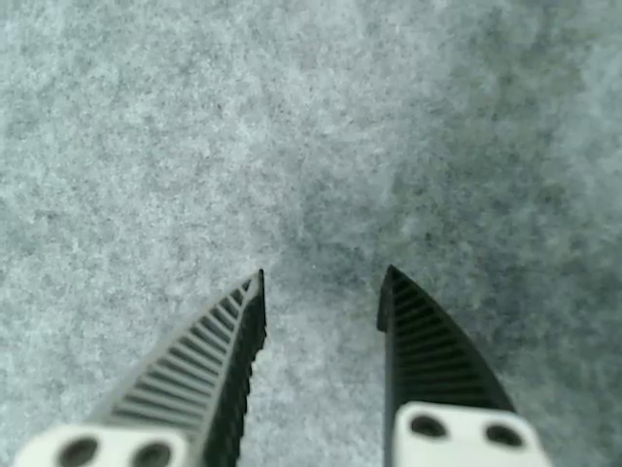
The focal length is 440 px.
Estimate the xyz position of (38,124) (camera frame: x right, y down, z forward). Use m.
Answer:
(-0.084, -0.033, 0.141)

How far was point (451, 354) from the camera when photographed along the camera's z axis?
0.09 metres

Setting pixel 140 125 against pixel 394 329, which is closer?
pixel 394 329

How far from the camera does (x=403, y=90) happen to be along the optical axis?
0.376 feet

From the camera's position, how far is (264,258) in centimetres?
12.5

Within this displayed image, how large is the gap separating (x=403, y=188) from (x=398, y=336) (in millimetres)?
40

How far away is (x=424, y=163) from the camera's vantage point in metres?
0.11

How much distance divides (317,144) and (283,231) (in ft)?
0.08

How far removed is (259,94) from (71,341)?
97 millimetres

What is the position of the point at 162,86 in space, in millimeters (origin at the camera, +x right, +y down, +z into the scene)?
(-41, -42, 131)

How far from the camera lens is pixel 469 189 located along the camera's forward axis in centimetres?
11.2

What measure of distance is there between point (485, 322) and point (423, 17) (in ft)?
0.26

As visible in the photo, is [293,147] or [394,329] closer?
[394,329]

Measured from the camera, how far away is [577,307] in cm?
10.8

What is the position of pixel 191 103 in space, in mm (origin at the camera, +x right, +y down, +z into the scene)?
(-32, -36, 129)

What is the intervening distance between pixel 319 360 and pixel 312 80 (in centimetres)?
7.7

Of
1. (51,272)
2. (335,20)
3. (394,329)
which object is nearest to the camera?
(394,329)

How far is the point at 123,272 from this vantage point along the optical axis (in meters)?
0.14

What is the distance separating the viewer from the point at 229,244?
0.13 m

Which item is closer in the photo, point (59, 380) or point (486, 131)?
point (486, 131)

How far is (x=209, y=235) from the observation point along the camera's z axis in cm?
12.9

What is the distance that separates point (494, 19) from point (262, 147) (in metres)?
0.07

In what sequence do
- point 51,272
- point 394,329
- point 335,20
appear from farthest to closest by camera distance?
1. point 51,272
2. point 335,20
3. point 394,329
